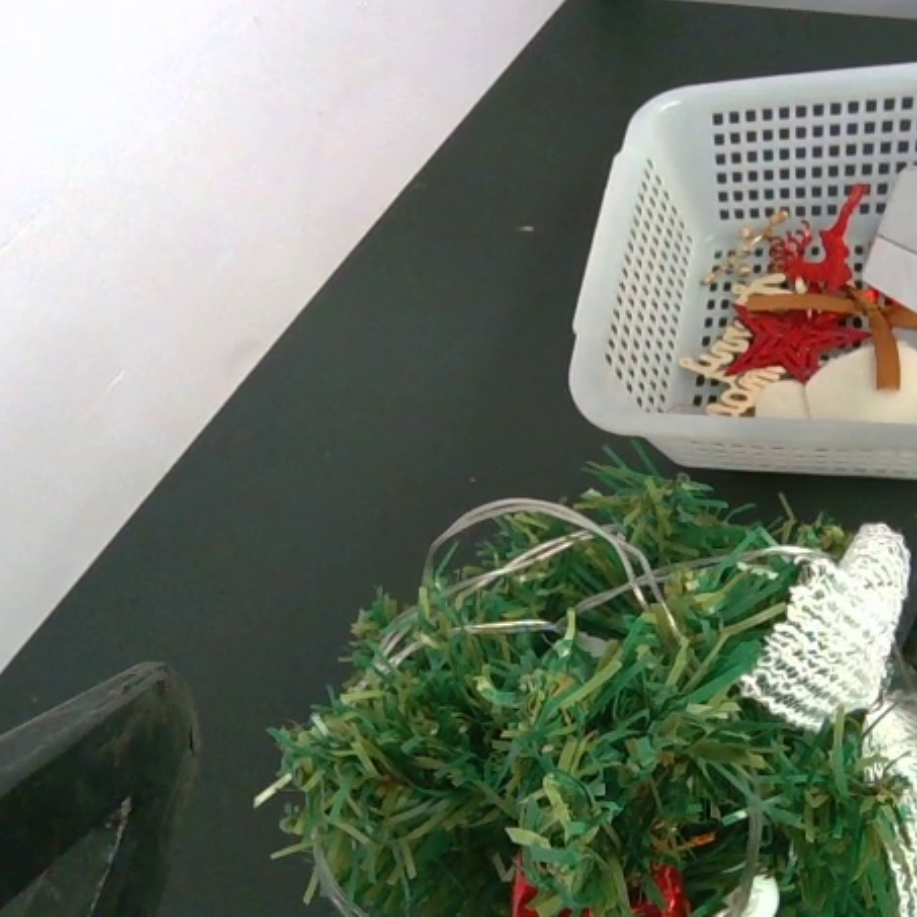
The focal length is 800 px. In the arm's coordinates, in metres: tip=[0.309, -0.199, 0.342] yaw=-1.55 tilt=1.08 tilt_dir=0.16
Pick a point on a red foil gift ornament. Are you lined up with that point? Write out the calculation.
Red foil gift ornament: at (667, 877)
Where the gripper would land if it went straight down: (662, 819)
Offset right in the picture: about 0.000 m
Offset up in the picture: about -0.009 m
Picture right, in the arm's axes = (cos(yaw), sin(yaw)) = (cos(-1.55), sin(-1.55)) = (0.021, -1.000)
Picture up, in the arm's axes = (-sin(yaw), cos(yaw)) = (1.000, 0.021)
Move = offset right * picture right + offset up * picture up = 0.000 * (0.021, -1.000) + (-0.009) * (1.000, 0.021) = (-0.009, 0.000) m
New position = tip + move = (0.309, -0.199) + (-0.009, 0.000) = (0.300, -0.199) m
Distance to move = sqrt((-0.009)^2 + 0.000^2) = 0.009 m
Lined up (within 0.02 m)? 0.009 < 0.02, so yes
